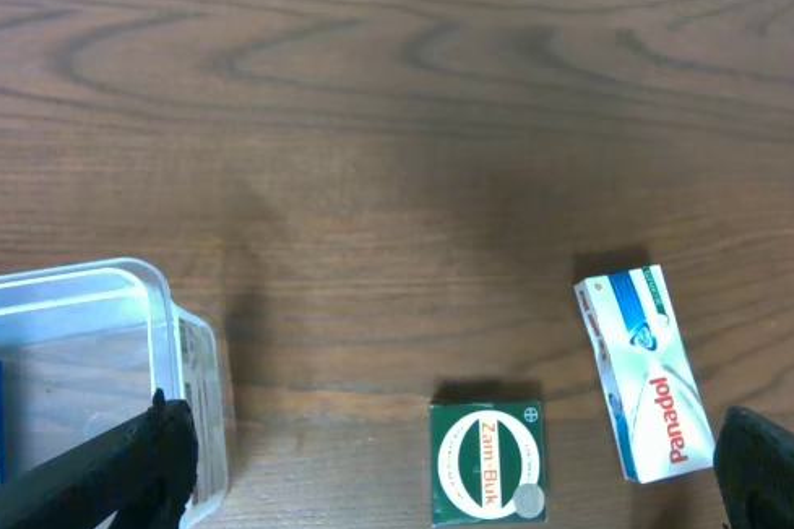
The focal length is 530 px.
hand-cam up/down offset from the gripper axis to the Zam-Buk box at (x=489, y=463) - down: 15 centimetres
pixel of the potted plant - not visible
